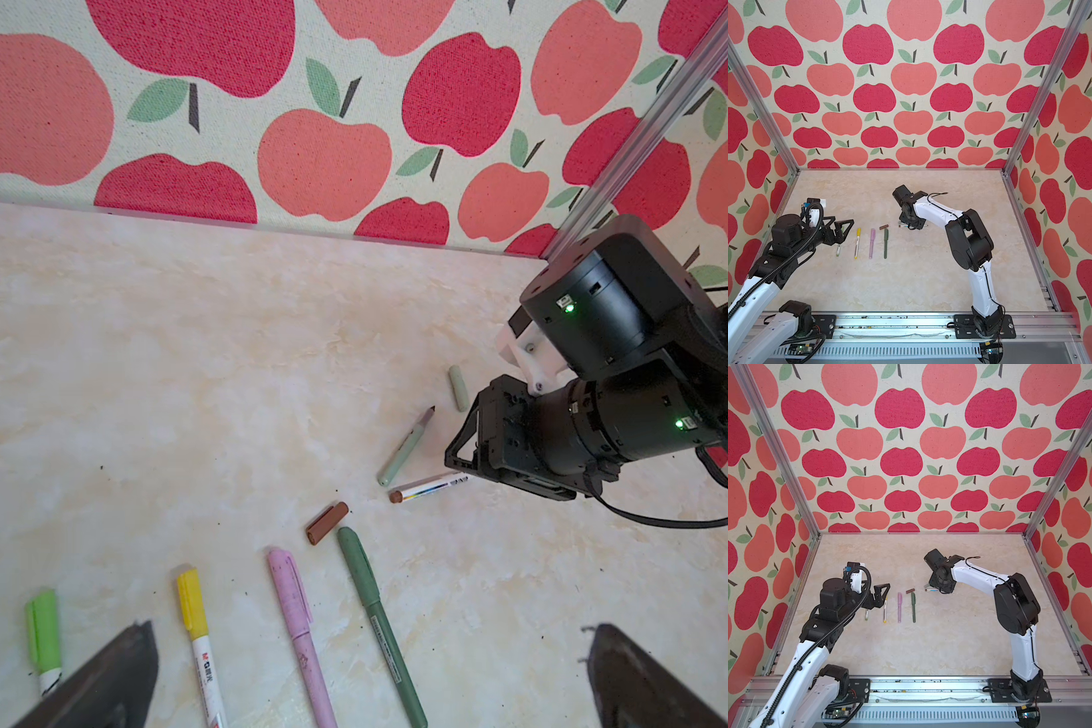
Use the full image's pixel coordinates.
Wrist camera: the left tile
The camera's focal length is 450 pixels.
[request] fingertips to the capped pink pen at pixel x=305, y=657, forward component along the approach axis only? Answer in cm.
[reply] Looks like 12.9cm.
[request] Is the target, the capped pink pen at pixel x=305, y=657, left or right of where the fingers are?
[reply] Hmm, left.
